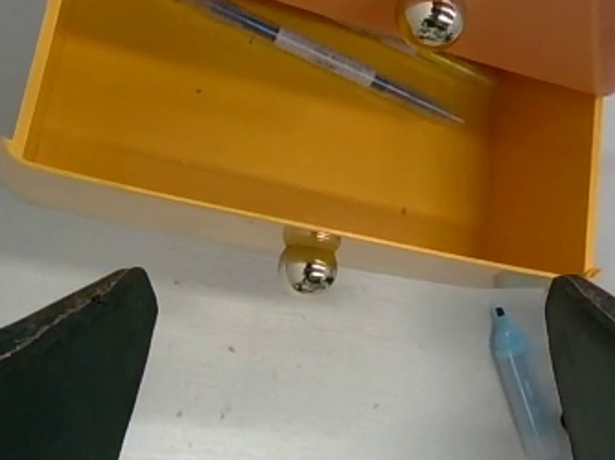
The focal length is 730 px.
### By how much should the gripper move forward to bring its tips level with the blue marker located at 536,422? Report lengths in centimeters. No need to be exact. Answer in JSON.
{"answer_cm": 11}

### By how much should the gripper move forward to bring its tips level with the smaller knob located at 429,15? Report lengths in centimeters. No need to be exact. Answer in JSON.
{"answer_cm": 11}

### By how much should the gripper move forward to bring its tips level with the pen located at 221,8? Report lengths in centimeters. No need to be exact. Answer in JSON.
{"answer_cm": 18}

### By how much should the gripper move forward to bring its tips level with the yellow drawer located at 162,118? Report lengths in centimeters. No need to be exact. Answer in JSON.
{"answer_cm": 14}

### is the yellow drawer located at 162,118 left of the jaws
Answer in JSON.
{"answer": true}

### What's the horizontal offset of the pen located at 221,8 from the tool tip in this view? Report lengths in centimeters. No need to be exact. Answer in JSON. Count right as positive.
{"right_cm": -6}

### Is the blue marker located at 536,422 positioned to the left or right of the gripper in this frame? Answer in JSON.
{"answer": "right"}

